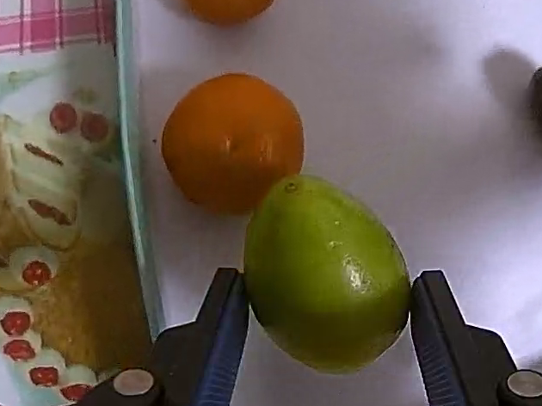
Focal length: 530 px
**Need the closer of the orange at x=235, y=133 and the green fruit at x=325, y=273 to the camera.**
The green fruit

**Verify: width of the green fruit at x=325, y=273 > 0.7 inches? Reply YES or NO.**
YES

